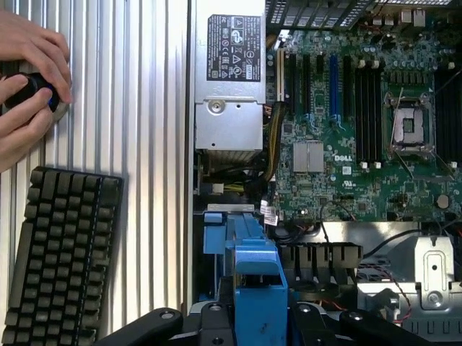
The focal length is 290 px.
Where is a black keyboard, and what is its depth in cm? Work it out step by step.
Position in the image: (61, 266)
Edge pixels: (17, 253), (108, 269)
Size in pixels = √((108 - 17)² + (269 - 253)²) = 92 px
Physical size ≈ 11.8 cm
Distance = focal length · physical size / size in pixels = 290 · 11.8 / 92 = 37.2 cm
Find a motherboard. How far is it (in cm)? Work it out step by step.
Position in the image: (371, 138)
Edge pixels: (364, 27), (364, 220)
Size in pixels = 220 - 27 = 193 px
Physical size ≈ 28.7 cm
Distance = focal length · physical size / size in pixels = 290 · 28.7 / 193 = 43.1 cm
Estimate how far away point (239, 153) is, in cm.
28.3
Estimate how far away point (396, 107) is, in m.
0.413
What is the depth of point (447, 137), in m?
0.417
